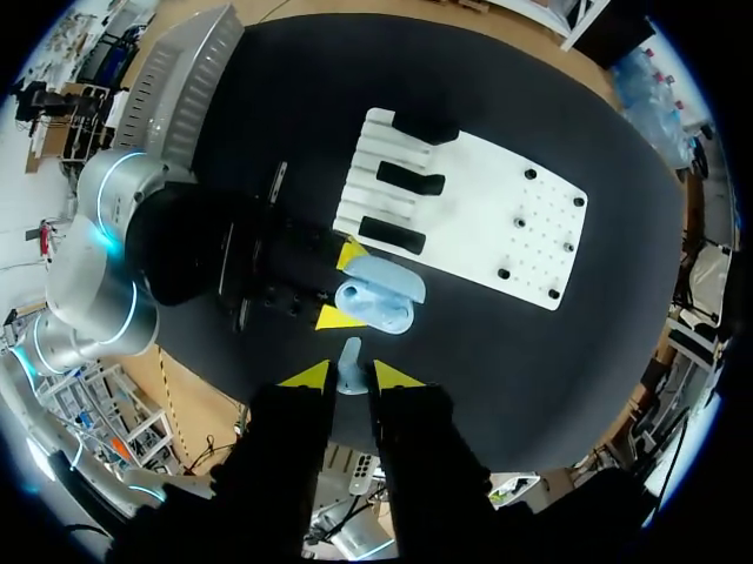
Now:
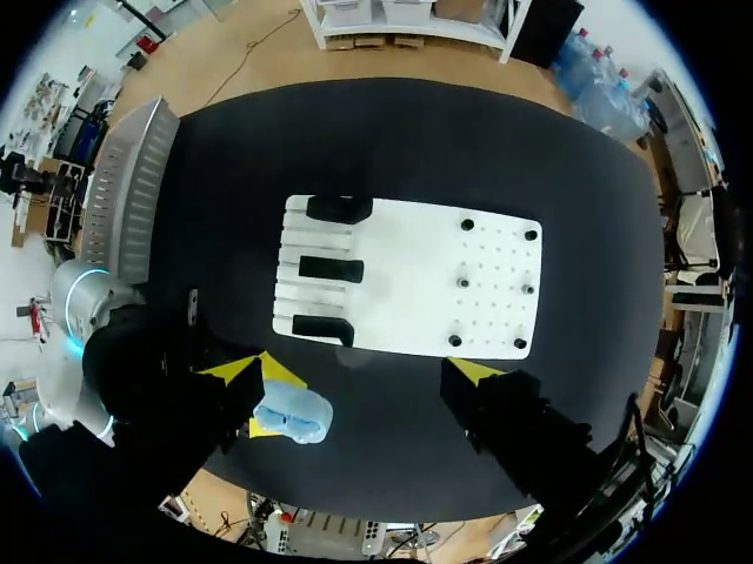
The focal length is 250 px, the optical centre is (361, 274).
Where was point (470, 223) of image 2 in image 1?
[533, 174]
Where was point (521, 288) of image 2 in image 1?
[563, 245]
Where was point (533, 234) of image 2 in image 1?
[581, 201]
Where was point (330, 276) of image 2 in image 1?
[405, 186]
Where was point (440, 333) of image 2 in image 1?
[492, 263]
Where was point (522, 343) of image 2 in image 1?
[556, 294]
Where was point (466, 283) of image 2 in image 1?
[521, 224]
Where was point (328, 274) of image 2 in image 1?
[404, 184]
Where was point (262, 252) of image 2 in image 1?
[331, 156]
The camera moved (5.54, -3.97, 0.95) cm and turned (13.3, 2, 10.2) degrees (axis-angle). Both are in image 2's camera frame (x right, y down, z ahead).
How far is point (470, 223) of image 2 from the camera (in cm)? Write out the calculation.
In image 1: (533, 174)
Lens distortion: too large to triangulate
Depth by eye ≈ 23.1 cm
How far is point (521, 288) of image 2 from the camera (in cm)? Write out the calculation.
In image 1: (563, 245)
Lens distortion: too large to triangulate
Depth by eye ≈ 23.1 cm
